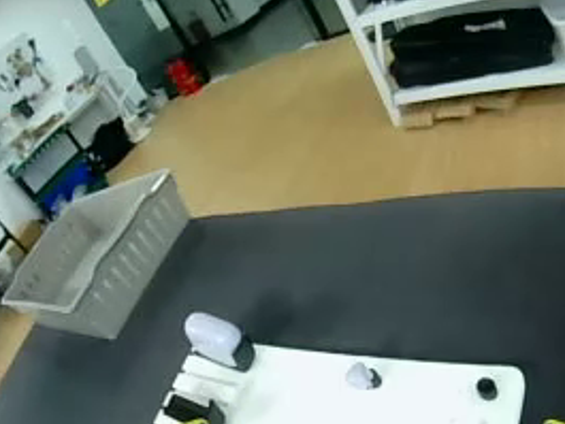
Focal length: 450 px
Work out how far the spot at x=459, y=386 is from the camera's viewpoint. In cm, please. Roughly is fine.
25cm

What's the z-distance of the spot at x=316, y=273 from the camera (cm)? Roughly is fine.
42cm

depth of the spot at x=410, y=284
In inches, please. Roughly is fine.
14in

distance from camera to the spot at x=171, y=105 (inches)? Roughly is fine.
202in

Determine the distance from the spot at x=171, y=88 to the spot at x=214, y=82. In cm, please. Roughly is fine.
72cm

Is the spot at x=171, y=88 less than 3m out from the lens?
no

